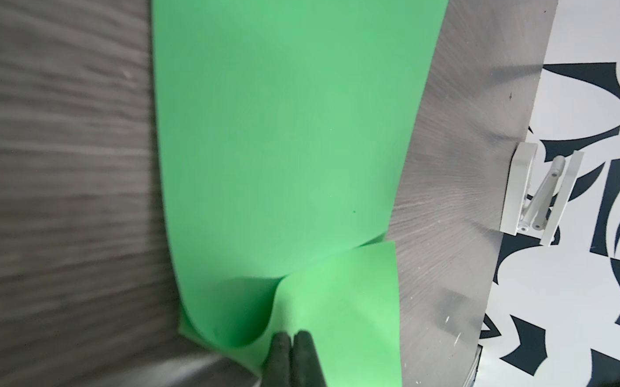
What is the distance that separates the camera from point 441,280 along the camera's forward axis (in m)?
0.273

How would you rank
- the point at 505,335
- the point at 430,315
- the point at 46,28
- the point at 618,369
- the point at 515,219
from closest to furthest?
1. the point at 46,28
2. the point at 430,315
3. the point at 515,219
4. the point at 618,369
5. the point at 505,335

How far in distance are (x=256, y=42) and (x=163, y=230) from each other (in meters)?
0.042

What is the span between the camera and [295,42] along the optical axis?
0.069 m

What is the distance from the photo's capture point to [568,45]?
1.995 ft

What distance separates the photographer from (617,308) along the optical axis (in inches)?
22.89

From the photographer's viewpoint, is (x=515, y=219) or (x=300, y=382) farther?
(x=515, y=219)

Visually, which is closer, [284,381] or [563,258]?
[284,381]

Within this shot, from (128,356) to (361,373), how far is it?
0.086 m

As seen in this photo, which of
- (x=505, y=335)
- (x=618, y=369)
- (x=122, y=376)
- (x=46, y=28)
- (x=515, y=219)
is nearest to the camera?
(x=46, y=28)

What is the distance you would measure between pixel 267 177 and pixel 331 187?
0.093 feet

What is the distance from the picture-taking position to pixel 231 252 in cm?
7.2

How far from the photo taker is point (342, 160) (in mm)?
97

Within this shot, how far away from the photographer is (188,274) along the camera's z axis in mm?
65

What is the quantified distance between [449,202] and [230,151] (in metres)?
0.209

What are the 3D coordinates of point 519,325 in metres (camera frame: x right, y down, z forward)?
(0.441, 0.262, 0.671)

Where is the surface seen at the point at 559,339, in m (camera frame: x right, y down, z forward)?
(0.489, 0.269, 0.632)

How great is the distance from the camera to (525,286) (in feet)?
2.173

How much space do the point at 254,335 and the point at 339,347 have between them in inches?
1.49

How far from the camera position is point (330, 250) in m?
0.105

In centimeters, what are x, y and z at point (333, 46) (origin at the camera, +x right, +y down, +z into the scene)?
(0.6, -3.7, 7.9)

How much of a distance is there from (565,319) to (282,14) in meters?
0.799

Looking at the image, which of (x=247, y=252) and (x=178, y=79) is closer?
(x=178, y=79)
